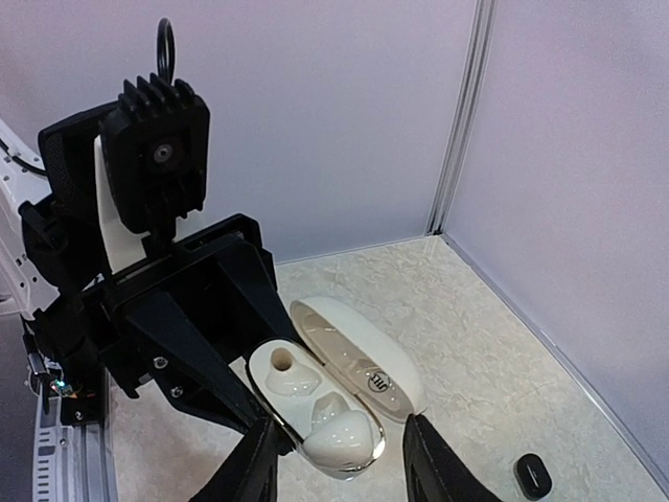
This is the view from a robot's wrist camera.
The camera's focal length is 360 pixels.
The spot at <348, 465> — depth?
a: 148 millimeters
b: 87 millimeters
b

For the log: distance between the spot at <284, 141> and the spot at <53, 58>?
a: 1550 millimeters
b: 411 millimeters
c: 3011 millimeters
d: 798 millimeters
b

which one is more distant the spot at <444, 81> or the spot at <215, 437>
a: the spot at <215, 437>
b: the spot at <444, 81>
b

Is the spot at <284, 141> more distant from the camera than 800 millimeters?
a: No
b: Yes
a

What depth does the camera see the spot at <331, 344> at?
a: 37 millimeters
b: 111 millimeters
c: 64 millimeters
b

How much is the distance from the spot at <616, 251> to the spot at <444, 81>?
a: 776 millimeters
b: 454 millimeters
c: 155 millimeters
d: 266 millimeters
b

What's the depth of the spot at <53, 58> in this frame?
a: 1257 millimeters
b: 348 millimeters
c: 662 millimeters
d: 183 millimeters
b

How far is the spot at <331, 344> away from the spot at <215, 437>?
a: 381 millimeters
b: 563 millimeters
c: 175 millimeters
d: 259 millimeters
a

